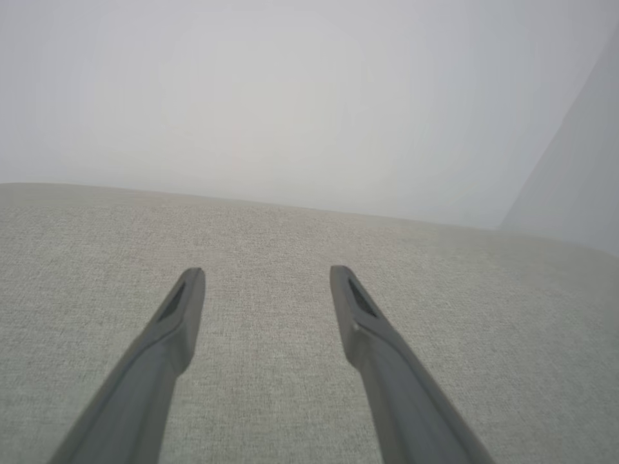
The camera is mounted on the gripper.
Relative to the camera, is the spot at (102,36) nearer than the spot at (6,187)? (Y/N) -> N
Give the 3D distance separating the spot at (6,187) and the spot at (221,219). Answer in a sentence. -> Taking depth into account, the spot at (6,187) and the spot at (221,219) are 294 mm apart.
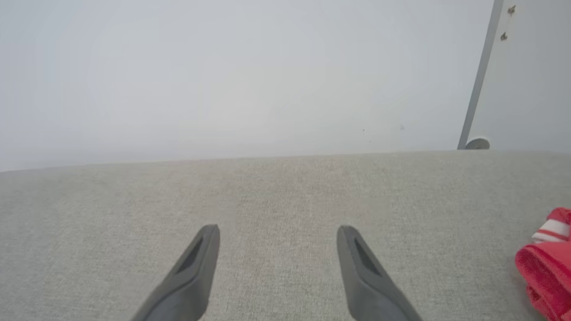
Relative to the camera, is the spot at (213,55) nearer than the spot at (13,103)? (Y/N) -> Y
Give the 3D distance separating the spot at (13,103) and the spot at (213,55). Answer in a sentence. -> Taking depth into account, the spot at (13,103) and the spot at (213,55) are 464 mm apart.
